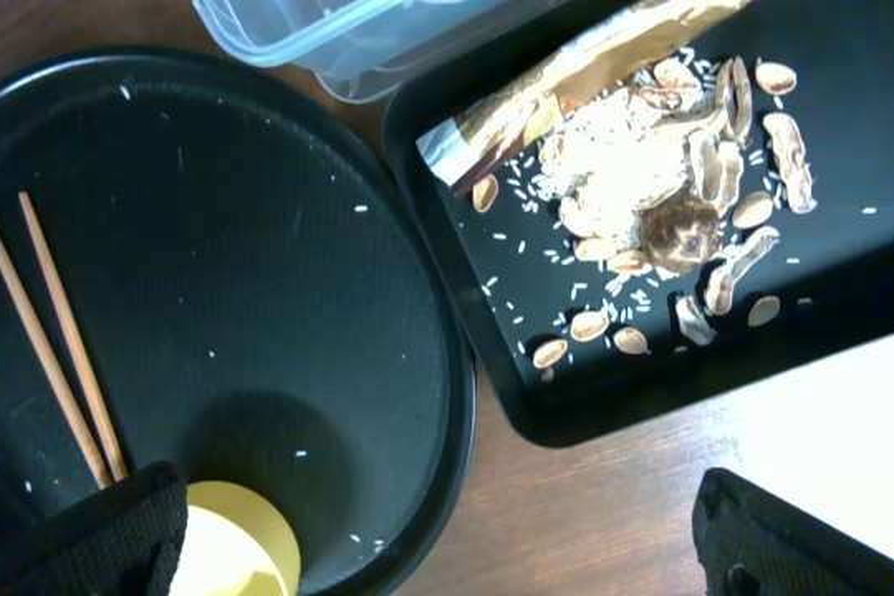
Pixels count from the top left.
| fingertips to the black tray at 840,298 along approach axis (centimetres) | 16.8 |
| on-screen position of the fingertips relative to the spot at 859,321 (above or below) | below |
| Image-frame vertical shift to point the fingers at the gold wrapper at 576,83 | up |
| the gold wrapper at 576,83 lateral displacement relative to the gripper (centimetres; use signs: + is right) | +6.2 |
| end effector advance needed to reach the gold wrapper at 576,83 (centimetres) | 19.0 |
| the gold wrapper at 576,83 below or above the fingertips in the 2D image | above |
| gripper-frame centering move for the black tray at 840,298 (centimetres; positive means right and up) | +19.7, -3.8 |
